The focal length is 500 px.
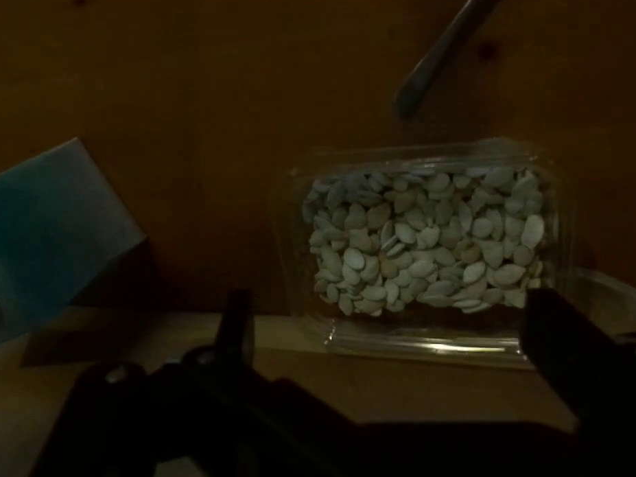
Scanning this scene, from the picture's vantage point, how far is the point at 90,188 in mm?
447

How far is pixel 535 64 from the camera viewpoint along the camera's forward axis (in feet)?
1.014

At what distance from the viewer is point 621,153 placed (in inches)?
12.57

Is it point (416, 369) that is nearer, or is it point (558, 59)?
point (558, 59)

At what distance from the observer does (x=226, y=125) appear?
0.393 metres

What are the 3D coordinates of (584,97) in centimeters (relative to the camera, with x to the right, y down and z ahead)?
(16.0, -8.4, 31.0)

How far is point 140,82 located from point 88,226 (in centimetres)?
13.6

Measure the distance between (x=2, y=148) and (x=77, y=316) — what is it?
19.4cm

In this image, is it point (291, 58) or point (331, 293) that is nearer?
point (291, 58)

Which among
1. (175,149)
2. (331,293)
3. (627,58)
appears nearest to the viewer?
(627,58)

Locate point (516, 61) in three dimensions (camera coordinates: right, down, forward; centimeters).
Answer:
(12.0, -10.7, 31.1)

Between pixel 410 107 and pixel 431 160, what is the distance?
0.126 feet

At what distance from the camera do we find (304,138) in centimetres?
37.8

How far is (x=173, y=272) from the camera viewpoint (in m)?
0.495

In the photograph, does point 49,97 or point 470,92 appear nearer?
point 470,92

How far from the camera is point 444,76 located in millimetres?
328

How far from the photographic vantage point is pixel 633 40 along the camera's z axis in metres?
0.289

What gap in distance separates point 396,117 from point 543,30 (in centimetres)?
9.9

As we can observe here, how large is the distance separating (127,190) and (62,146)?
66 mm

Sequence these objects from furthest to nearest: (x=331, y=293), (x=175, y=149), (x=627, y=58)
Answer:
1. (x=175, y=149)
2. (x=331, y=293)
3. (x=627, y=58)

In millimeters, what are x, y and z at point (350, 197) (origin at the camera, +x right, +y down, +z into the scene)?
(23, -29, 355)

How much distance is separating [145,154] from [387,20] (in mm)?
232

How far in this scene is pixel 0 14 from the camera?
41.2cm
